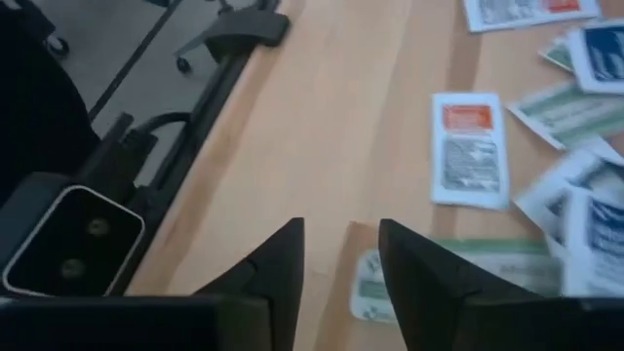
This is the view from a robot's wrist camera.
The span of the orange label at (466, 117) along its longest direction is 2.1 cm.
